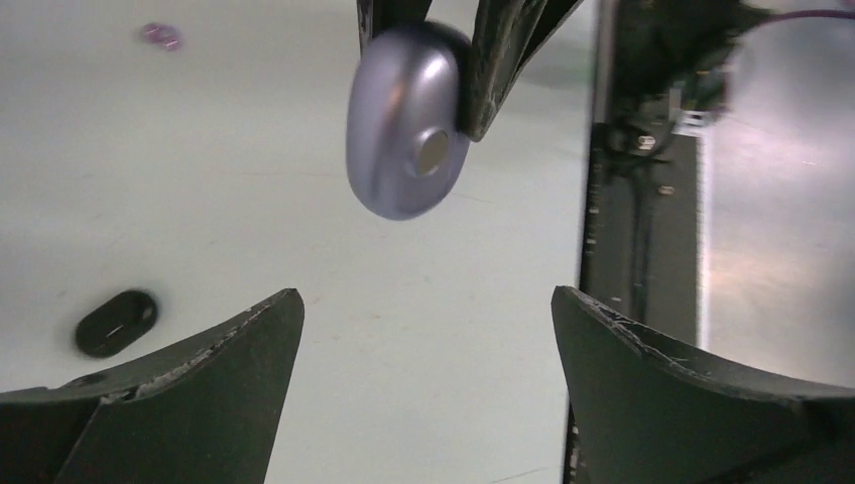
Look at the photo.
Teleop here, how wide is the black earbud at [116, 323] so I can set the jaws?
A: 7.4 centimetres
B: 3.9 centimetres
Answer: B
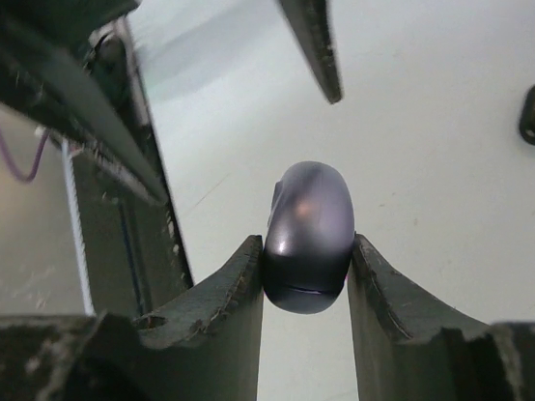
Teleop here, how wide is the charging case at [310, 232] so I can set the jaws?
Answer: 2.6 centimetres
